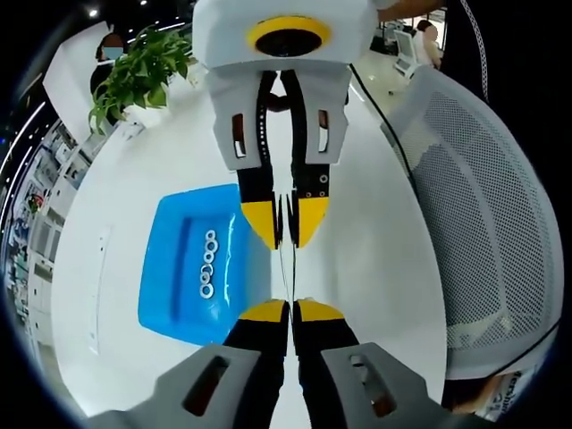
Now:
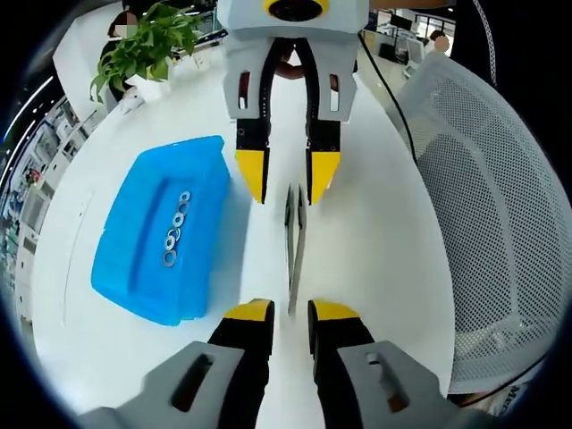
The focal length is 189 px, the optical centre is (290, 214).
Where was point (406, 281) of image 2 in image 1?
[402, 289]
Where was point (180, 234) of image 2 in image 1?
[213, 269]
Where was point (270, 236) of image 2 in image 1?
[291, 265]
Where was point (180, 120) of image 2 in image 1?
[187, 152]
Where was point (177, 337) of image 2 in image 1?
hidden
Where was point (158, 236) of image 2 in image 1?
[192, 272]
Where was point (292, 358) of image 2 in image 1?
hidden
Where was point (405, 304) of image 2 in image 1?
[402, 308]
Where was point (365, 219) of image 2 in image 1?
[366, 242]
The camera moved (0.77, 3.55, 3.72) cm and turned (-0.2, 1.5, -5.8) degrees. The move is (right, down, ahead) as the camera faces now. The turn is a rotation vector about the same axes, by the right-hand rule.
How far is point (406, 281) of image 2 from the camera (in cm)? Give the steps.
In image 1: (402, 289)
Lens distortion: too large to triangulate
Estimated depth ≈ 13.7 cm
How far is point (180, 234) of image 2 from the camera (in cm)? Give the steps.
In image 1: (213, 269)
Lens distortion: too large to triangulate
Estimated depth ≈ 16.7 cm
